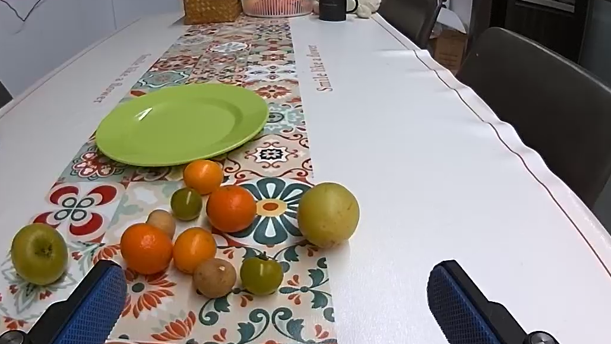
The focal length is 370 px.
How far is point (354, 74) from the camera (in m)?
0.627
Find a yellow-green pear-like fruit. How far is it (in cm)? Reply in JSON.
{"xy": [329, 214], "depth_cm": 26.0}
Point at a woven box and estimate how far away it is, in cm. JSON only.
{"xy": [211, 3], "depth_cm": 103.3}
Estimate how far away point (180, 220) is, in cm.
31.4
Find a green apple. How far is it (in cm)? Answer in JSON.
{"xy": [39, 253], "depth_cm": 22.9}
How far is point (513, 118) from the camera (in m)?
0.471
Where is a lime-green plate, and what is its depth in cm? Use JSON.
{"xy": [183, 125], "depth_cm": 46.3}
